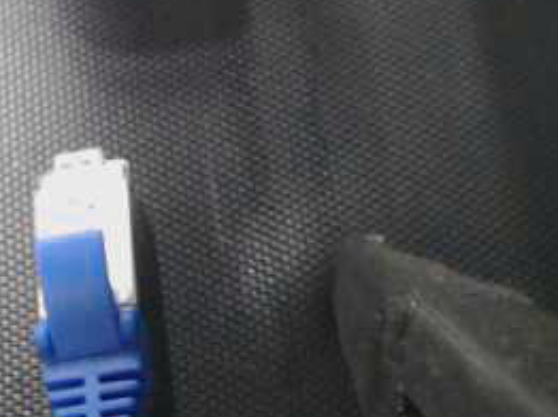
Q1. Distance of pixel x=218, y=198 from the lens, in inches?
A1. 5.8 in

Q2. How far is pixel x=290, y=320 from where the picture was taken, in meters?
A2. 0.144 m

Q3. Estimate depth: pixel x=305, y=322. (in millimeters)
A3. 144 mm

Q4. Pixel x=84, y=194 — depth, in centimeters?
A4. 13.3 cm

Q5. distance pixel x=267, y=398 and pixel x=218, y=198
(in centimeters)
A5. 2.2 cm

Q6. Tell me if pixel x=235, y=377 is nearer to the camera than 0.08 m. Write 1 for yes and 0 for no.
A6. 0

